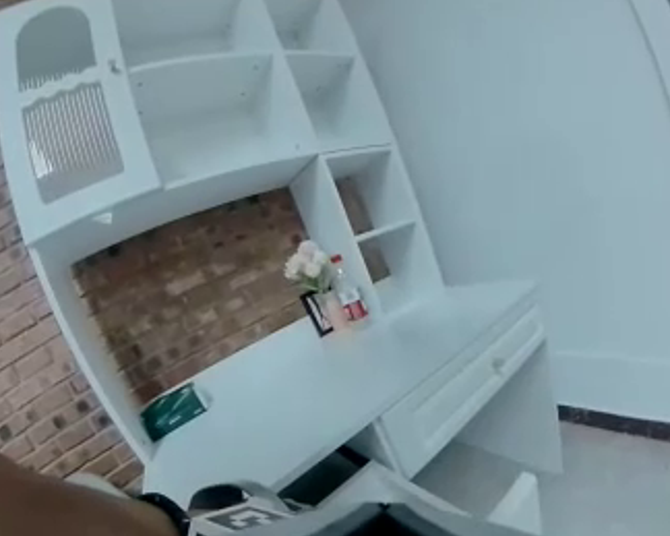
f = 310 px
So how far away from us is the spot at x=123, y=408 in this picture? 640 mm.
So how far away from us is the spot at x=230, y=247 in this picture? 1067 mm.
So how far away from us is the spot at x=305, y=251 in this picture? 978 mm.
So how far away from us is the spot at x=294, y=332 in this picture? 1067 mm.
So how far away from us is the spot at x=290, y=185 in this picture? 1105 mm.
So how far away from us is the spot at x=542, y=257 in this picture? 1010 mm.
